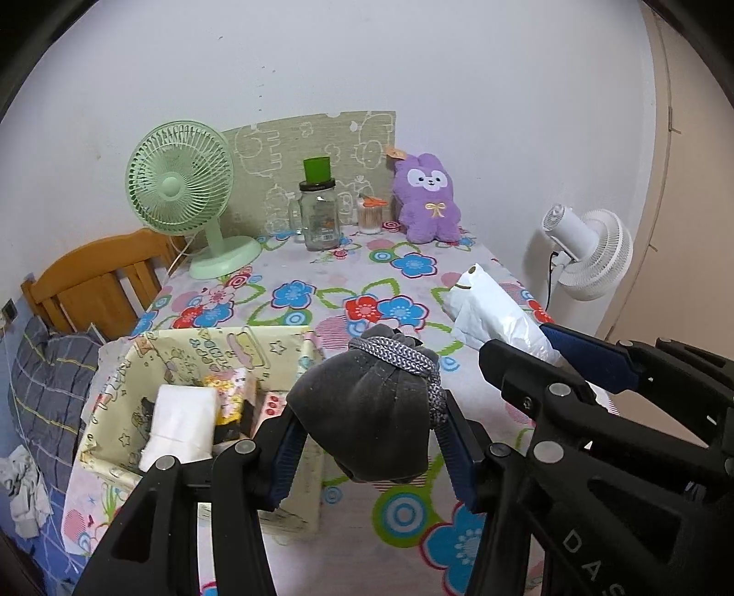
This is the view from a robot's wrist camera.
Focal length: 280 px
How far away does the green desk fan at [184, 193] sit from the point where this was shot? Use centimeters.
35.4 cm
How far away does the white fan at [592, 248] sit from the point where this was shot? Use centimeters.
56.6 cm
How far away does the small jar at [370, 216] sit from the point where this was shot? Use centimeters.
58.7 cm
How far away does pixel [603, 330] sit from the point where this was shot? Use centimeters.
101.8 cm
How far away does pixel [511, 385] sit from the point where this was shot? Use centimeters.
8.6 cm
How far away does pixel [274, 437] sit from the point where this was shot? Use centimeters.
8.2 cm
